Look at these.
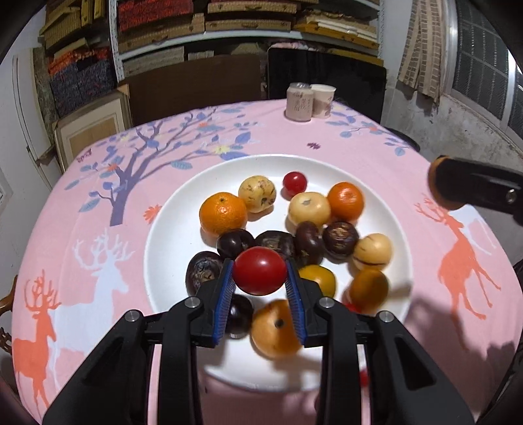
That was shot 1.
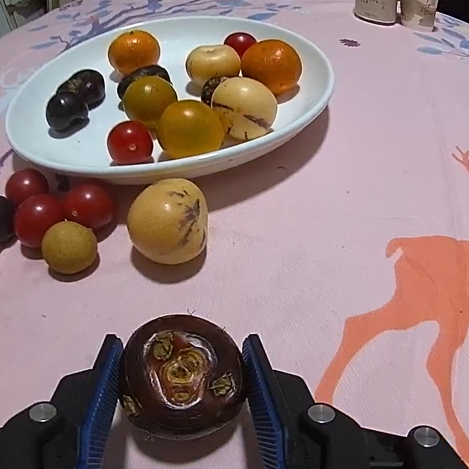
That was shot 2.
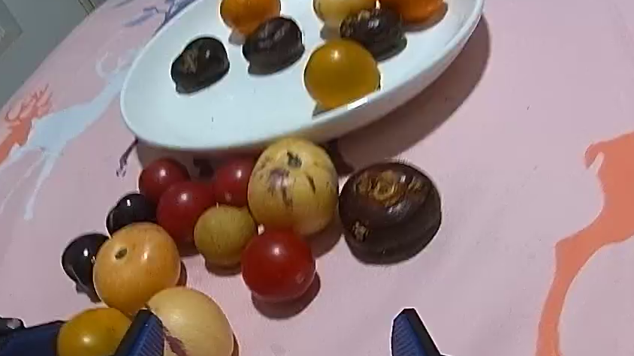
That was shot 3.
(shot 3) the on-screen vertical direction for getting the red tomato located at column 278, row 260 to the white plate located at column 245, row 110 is up
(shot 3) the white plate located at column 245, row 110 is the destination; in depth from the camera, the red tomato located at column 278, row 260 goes farther
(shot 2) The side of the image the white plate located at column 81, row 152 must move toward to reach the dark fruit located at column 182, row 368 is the right.
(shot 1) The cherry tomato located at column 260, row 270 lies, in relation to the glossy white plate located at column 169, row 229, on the right side of it in the image.
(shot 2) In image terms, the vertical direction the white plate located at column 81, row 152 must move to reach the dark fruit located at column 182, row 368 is down.
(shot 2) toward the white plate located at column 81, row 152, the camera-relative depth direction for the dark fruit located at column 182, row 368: farther
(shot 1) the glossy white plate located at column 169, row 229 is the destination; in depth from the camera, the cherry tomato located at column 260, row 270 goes farther
